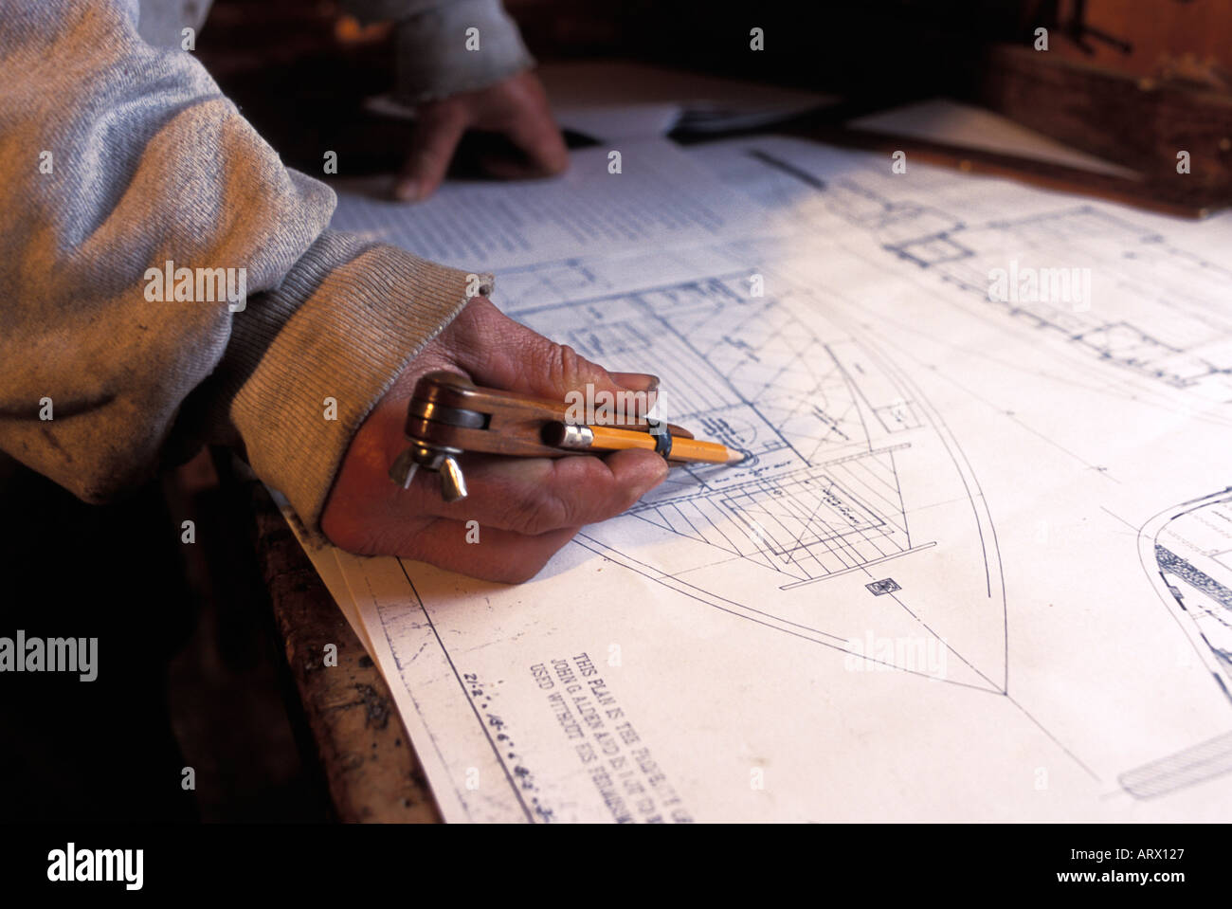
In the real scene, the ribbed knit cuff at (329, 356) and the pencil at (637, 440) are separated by eleven centimetres, point to point.
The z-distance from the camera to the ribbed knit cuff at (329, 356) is forty-five centimetres.
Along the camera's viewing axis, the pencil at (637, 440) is forty-seven centimetres out.
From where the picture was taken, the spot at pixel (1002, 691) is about forty-one centimetres away.
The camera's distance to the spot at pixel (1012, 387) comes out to fifty-six centimetres.
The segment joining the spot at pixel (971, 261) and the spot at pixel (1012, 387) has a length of fourteen centimetres.
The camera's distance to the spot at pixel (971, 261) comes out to sixty-eight centimetres.
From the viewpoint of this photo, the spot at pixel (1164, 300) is sixty-three centimetres away.
